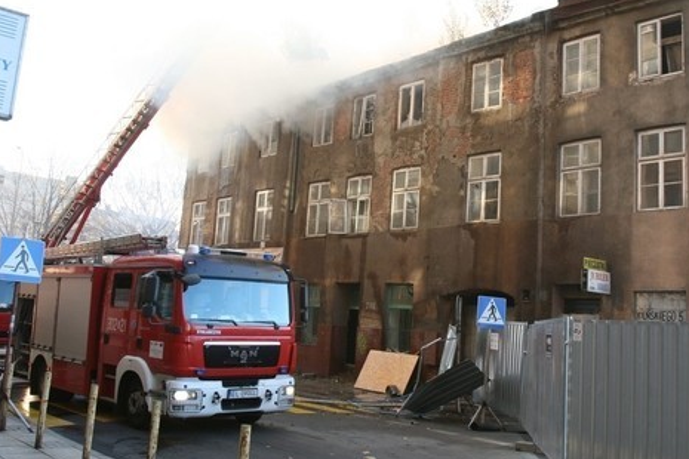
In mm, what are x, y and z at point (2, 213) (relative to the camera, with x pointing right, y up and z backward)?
(-22024, 1047, -48548)

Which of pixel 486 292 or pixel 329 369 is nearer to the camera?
pixel 486 292

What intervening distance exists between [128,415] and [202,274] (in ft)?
9.23

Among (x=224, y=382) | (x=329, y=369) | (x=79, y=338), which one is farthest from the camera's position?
(x=329, y=369)

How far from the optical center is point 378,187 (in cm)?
2212

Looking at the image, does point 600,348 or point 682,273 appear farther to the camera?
point 682,273

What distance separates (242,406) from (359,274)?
11847mm

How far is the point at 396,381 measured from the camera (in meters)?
18.6

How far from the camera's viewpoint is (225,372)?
1050 cm

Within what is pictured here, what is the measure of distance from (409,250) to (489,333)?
5963 mm

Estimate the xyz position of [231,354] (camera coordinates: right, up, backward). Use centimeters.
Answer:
(-159, -177, -1057)

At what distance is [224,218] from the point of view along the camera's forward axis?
1143 inches

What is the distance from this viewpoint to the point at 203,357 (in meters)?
10.3

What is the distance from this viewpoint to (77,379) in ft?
41.5

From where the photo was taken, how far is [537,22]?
18194 mm

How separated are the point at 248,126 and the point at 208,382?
17887mm

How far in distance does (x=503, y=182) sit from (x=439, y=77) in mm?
4284

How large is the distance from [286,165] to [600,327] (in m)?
18.7

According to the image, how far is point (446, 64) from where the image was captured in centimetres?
2079

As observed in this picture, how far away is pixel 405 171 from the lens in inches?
846

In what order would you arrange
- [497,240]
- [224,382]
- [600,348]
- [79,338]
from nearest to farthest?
[600,348] < [224,382] < [79,338] < [497,240]

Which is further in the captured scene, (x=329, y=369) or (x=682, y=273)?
(x=329, y=369)

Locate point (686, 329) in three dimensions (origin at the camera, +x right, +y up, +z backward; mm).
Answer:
(3281, -961, -6844)
